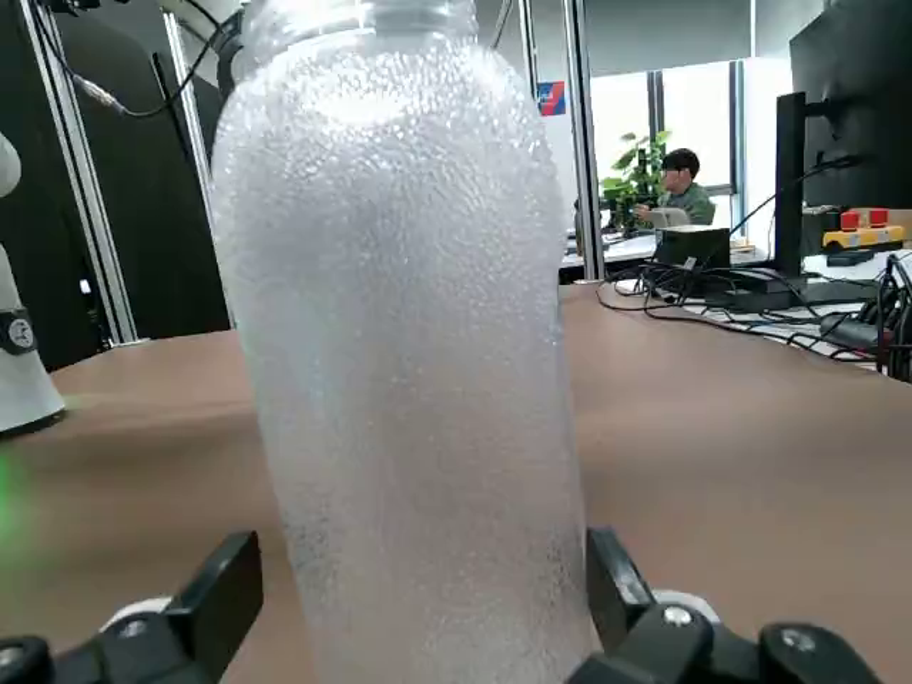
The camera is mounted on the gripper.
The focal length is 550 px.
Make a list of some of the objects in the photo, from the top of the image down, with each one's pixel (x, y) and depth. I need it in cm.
1. black monitor: [855, 59]; 77.2 cm
2. clear plastic bottle: [389, 227]; 11.4 cm
3. black box: [687, 247]; 103.2 cm

